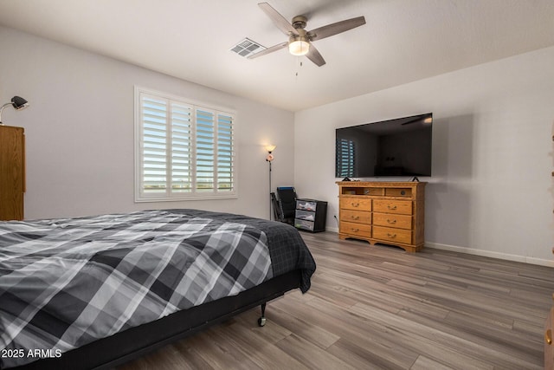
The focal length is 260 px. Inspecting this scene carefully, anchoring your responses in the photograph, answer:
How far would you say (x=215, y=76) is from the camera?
3.96 m

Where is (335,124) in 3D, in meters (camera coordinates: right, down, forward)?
(1.18, -1.22, 5.23)

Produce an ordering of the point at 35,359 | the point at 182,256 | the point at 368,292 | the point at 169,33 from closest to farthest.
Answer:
the point at 35,359 → the point at 182,256 → the point at 368,292 → the point at 169,33

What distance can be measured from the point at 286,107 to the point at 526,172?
4073 millimetres

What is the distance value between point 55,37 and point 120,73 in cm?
70

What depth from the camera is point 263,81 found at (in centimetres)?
413

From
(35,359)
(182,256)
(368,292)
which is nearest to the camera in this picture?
(35,359)

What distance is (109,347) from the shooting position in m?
1.03

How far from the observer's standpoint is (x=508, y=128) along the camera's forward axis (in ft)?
11.2

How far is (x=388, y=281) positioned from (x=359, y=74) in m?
2.91

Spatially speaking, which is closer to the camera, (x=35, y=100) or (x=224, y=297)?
(x=224, y=297)

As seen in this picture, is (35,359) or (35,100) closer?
(35,359)

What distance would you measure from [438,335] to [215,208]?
3.55 m

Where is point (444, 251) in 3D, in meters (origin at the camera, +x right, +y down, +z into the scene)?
(2.43, 0.97, 3.78)

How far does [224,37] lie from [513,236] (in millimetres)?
4321

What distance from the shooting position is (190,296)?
48.6 inches

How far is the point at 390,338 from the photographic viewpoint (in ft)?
5.44

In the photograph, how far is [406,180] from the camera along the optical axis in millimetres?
4242

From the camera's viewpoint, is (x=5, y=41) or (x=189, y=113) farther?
(x=189, y=113)

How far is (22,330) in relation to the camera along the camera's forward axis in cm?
83

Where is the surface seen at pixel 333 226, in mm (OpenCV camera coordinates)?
(1150, 843, 5273)

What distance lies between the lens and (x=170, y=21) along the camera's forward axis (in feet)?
8.55

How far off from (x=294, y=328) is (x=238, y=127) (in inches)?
150
